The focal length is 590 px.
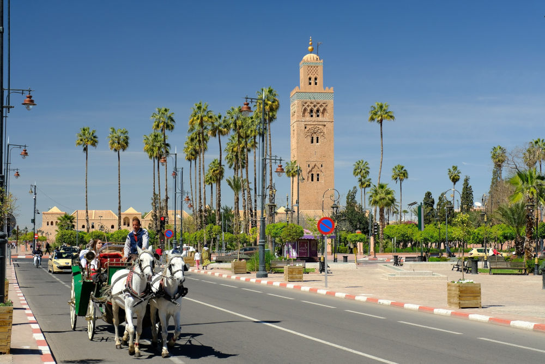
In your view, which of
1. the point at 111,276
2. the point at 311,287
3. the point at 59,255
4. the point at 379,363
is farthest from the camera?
the point at 59,255

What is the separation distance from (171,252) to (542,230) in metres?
73.2

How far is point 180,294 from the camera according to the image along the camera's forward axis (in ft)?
29.5

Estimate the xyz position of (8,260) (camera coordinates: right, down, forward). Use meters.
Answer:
(-26.55, 7.84, 59.69)

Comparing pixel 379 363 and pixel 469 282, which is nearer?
pixel 379 363

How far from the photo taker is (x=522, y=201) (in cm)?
4034

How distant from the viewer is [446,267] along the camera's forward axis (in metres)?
44.1

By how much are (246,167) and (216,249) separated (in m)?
12.6

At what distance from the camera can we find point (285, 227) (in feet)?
156

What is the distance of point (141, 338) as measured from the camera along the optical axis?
1094cm

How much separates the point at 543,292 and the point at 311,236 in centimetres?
2947

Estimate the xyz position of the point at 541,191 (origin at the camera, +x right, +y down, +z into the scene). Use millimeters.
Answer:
(16128, 588, 35594)

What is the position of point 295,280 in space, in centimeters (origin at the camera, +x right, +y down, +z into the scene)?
(105, 457, 2747)

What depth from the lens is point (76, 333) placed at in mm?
11711

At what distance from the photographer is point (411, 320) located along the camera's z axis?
46.6 feet

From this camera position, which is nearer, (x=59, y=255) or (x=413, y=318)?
(x=413, y=318)

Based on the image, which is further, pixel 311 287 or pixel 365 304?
pixel 311 287

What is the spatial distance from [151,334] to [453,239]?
68.5m

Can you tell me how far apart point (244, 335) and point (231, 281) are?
1838 centimetres

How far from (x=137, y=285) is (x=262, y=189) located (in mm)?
22111

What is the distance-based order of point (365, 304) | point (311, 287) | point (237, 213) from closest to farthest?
1. point (365, 304)
2. point (311, 287)
3. point (237, 213)

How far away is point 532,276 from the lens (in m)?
32.3

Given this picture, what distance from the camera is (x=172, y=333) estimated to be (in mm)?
11188
